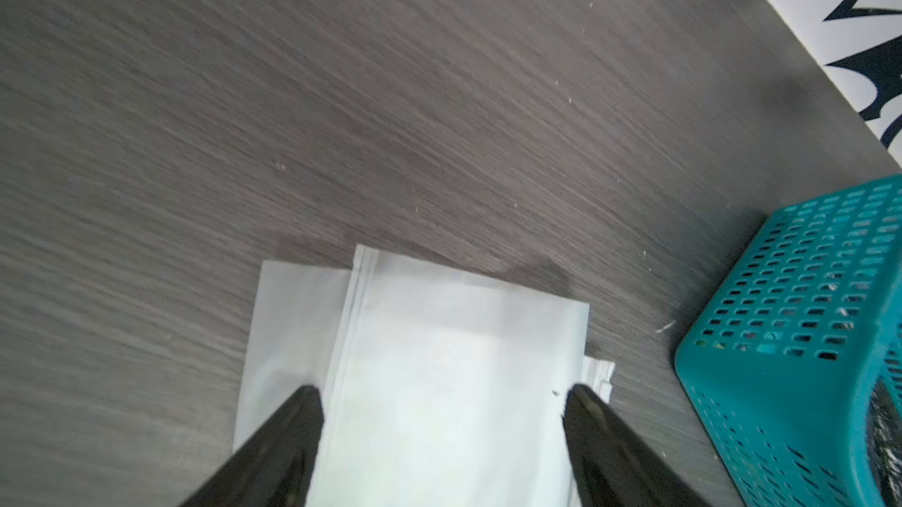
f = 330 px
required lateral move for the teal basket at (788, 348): Right.
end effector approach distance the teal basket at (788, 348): 7.2 cm.
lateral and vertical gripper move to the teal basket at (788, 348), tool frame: Right by 19.7 cm, down by 5.8 cm.
